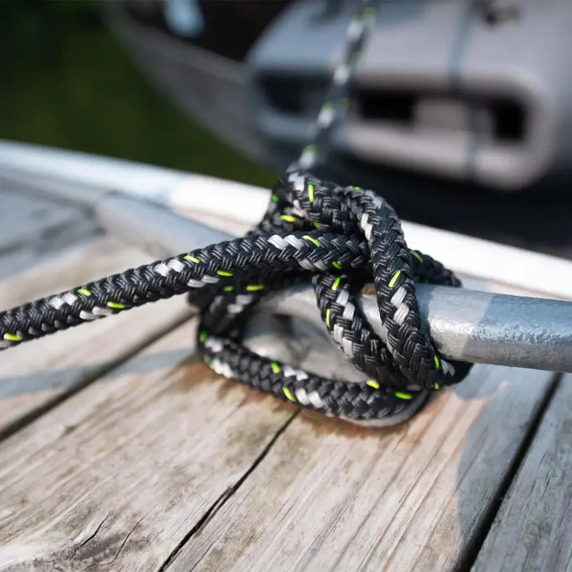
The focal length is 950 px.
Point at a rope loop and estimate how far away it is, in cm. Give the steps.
Position in the image: (336, 288)
Edge pixels: (273, 189), (403, 408)
Size in the image = √((403 − 273)² + (408 − 189)²) = 255 px
True size ≈ 8.0 cm
Depth = focal length × true size / size in the image = 950 × 8.0 / 255 = 29.8 cm
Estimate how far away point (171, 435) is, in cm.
31.2
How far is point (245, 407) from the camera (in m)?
0.321
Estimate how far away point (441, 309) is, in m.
0.276
